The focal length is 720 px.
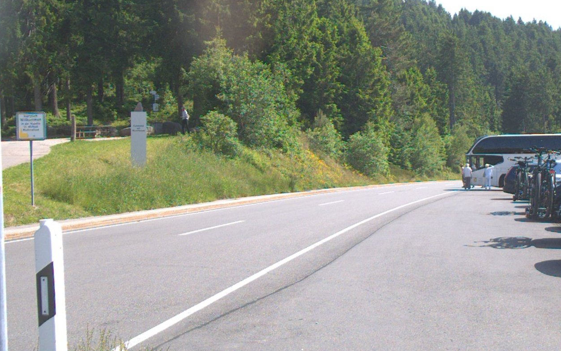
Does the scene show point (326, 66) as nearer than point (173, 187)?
No

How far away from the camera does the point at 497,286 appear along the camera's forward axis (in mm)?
8549

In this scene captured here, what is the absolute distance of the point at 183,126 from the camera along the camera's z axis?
50.1m

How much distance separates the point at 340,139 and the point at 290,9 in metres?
14.6

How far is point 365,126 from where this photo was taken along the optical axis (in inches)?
2809

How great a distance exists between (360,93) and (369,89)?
1714mm

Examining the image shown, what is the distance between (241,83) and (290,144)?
346 inches

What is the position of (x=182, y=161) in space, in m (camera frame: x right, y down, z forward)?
(-4.67, -0.65, 34.87)

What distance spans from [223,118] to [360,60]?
3613 cm

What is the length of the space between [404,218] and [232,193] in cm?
1812

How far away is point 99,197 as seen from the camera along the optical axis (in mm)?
25088

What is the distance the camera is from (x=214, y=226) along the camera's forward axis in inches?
699

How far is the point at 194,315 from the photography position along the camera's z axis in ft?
23.9

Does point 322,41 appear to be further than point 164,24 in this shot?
Yes

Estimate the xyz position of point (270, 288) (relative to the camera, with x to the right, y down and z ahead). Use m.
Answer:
(-0.11, 1.29, 8.76)

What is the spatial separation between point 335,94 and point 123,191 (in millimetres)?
47630

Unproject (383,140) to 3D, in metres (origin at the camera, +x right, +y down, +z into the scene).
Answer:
(9.77, -3.17, 68.07)

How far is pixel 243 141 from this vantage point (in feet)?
157

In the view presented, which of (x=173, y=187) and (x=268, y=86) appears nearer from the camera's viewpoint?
(x=173, y=187)

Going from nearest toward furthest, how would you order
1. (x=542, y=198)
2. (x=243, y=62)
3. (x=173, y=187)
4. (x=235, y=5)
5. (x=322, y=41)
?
(x=542, y=198)
(x=173, y=187)
(x=243, y=62)
(x=235, y=5)
(x=322, y=41)

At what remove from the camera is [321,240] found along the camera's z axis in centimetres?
1399

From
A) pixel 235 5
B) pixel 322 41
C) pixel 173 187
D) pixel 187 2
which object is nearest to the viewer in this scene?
pixel 173 187

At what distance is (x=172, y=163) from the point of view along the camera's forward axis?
34.0 metres
